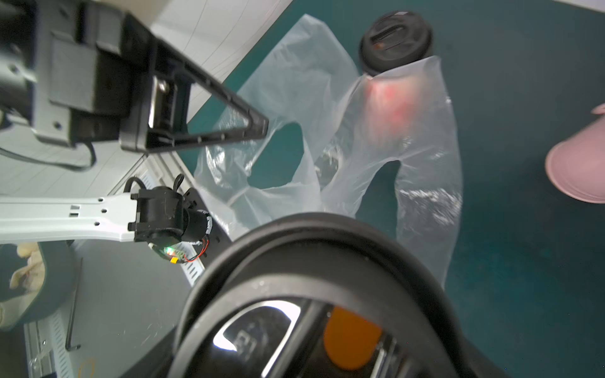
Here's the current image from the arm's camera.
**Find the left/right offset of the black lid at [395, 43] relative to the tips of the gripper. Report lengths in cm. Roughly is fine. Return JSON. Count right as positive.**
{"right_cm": 10}

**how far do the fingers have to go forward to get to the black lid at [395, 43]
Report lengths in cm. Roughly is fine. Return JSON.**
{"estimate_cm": 23}

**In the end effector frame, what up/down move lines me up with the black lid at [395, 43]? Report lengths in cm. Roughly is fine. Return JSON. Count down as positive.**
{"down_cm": -12}

